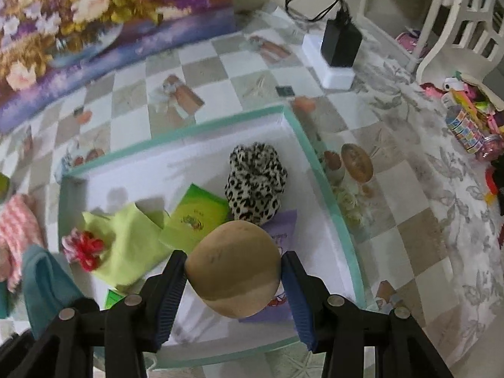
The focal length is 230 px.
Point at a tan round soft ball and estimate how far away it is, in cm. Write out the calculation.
Location: (232, 270)
Edges: (204, 302), (270, 236)
Apparent size = √((270 − 204)² + (302 − 236)²) = 93 px
Physical size ≈ 4.7 cm
Depth = focal length × physical size / apparent size = 230 × 4.7 / 93 = 11.6 cm
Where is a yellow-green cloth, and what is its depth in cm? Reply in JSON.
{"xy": [129, 234], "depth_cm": 21.7}
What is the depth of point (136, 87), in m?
0.33
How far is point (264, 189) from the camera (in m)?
0.20
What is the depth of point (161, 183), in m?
0.26
